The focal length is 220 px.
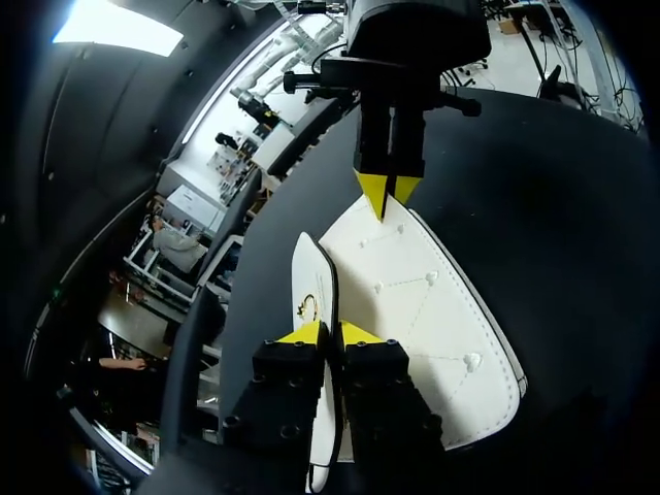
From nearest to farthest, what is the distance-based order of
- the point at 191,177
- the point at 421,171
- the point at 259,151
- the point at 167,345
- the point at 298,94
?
the point at 421,171 < the point at 259,151 < the point at 167,345 < the point at 298,94 < the point at 191,177

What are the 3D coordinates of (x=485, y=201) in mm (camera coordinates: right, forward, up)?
(134, 151, 38)

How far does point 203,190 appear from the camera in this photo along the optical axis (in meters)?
4.78

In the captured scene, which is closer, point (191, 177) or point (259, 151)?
point (259, 151)

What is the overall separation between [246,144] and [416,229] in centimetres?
548.4

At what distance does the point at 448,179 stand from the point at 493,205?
0.07 meters

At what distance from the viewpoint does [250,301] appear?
1.374ft

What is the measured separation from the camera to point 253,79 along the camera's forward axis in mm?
1107

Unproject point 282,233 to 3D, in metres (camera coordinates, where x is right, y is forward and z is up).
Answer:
(-0.107, 0.482, 0.027)

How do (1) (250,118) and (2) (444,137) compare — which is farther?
(1) (250,118)

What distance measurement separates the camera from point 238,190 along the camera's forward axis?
16.295 ft

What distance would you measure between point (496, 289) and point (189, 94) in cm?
608.6

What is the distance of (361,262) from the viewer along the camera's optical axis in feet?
0.53

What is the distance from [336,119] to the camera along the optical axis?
130.7 centimetres

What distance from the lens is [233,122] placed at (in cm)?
445.7

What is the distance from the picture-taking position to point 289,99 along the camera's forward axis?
418.1 centimetres

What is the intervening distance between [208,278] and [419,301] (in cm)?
184.9

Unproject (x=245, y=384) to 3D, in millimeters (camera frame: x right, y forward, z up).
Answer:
(-130, 272, -216)

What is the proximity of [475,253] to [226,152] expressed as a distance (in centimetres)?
590.7

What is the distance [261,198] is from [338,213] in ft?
15.83

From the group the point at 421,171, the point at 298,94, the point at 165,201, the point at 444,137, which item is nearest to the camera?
the point at 421,171

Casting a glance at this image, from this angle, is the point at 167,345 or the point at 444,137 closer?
the point at 444,137

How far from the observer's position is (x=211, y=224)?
4227 millimetres
